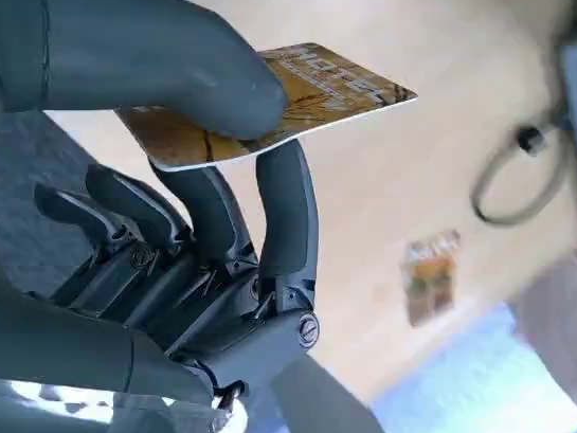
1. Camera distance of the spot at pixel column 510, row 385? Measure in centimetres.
about 212.7 centimetres
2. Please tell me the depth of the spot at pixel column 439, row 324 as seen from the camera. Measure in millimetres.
about 506 millimetres
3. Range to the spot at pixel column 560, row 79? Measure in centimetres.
about 40.1 centimetres
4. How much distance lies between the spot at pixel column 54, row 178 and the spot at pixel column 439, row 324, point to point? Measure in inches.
about 34.1 inches
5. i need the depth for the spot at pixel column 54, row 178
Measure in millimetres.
about 998 millimetres
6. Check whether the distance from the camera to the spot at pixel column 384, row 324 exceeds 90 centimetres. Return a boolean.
false
